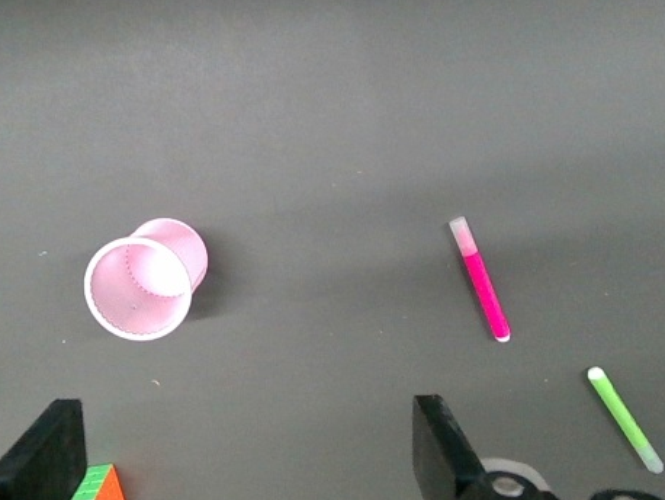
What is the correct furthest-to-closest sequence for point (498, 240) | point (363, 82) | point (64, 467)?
point (498, 240) > point (363, 82) > point (64, 467)

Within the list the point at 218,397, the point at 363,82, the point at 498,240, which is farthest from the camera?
the point at 218,397

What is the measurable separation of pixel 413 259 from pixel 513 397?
179 mm

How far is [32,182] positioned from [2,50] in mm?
126

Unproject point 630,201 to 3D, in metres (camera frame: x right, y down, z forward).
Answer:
(0.276, -0.046, 0.543)

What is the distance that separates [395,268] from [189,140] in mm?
233

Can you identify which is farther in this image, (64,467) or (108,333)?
(108,333)

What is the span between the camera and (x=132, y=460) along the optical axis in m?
0.605

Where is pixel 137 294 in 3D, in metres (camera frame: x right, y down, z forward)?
(-0.181, 0.041, 0.511)

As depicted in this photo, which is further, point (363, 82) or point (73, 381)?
point (73, 381)

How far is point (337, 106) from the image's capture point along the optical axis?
51.4 cm

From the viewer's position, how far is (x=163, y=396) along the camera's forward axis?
58.6 cm

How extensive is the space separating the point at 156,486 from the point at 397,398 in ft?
0.921

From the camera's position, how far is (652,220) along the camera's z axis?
0.548m

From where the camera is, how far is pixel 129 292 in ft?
1.657

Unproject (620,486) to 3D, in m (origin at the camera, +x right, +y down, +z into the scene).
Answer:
(0.297, 0.244, 0.618)

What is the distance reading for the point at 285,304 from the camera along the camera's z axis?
563 mm

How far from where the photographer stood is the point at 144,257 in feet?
1.690

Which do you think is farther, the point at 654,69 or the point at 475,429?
the point at 475,429

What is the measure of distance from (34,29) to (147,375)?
357 mm

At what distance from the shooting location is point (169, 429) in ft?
1.955

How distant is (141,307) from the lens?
0.503m

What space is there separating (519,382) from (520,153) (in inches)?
9.07
